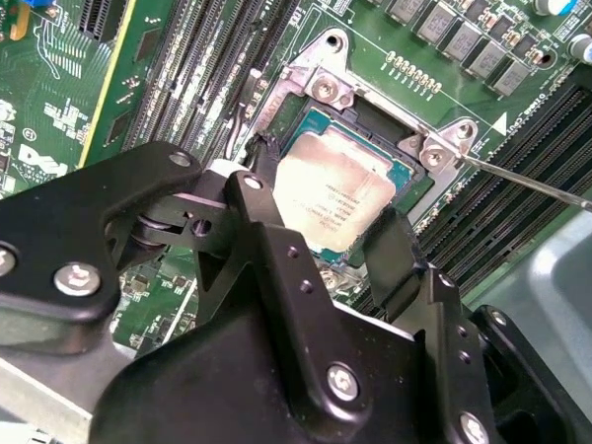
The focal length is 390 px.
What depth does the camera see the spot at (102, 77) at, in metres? Around 0.138 m
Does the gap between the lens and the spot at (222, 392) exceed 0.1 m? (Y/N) N
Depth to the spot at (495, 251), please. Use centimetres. Around 16.7 cm
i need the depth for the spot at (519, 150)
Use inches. Around 5.6 in
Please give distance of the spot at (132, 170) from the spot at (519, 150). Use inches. Around 5.2 in
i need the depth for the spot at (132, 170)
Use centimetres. Around 9.5 cm
